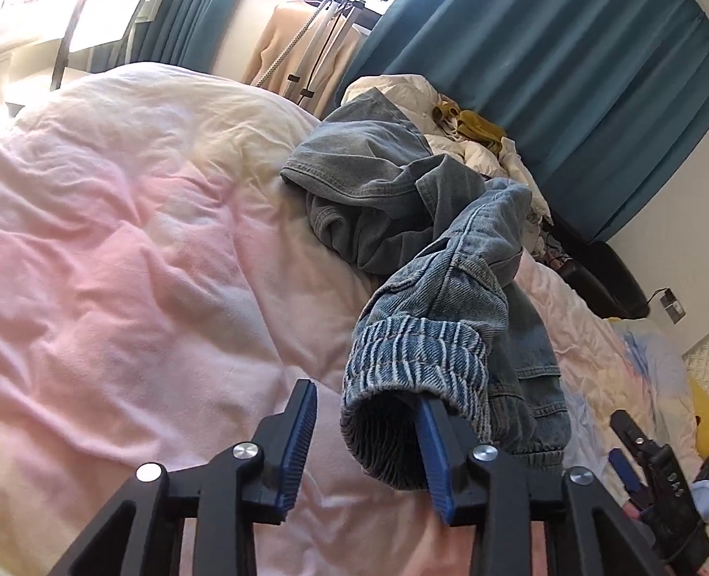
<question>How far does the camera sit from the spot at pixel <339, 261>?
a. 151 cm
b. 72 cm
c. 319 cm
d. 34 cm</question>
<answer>d</answer>
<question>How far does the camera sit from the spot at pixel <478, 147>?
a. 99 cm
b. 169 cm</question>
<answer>a</answer>
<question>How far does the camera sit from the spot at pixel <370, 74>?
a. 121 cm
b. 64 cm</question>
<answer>a</answer>
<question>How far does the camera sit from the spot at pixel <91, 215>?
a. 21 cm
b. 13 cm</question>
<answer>a</answer>
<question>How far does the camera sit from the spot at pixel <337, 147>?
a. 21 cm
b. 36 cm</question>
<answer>b</answer>
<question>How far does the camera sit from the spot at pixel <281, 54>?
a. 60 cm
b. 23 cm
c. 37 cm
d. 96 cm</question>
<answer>d</answer>
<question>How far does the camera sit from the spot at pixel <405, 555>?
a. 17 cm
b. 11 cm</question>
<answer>a</answer>
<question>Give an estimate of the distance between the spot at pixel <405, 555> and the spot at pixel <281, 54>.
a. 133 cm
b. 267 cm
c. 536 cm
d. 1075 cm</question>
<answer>a</answer>
